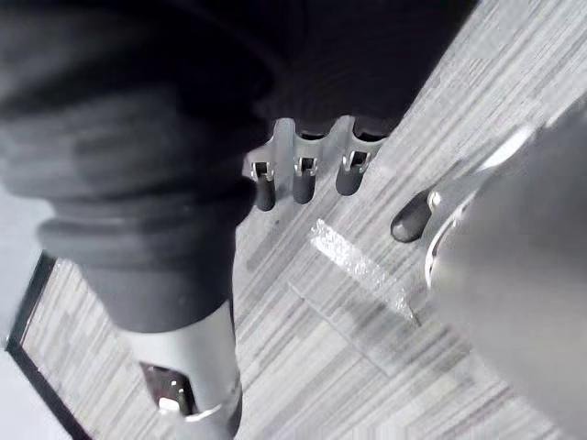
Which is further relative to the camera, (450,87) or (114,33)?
(450,87)

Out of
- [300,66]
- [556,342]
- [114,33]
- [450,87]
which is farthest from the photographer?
[450,87]

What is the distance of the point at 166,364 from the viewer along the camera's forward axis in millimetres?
64

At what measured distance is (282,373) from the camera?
59.8 cm

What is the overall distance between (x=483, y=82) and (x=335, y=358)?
0.554 m

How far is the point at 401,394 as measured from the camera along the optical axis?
516 millimetres

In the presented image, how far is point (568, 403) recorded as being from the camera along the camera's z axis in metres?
0.132

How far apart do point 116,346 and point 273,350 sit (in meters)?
0.472

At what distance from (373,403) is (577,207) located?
0.531 metres

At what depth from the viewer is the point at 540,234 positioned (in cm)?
14.9

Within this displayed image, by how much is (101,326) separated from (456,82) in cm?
99.9

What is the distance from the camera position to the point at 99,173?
0.044 meters

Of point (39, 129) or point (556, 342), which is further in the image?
point (556, 342)

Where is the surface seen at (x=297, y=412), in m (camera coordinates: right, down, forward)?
(0.024, 0.388, 0.592)

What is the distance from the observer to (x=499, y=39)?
0.428 m

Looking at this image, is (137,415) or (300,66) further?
(137,415)

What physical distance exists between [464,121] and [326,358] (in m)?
0.499

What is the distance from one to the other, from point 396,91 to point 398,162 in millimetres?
461

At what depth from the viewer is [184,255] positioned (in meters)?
0.054

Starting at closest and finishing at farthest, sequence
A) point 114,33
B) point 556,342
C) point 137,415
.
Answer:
point 114,33 < point 556,342 < point 137,415

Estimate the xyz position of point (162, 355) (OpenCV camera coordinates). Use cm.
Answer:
(-2.8, 2.9, 6.3)

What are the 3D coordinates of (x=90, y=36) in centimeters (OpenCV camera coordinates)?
(-2.4, -2.4, 3.3)

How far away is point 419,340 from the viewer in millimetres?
501
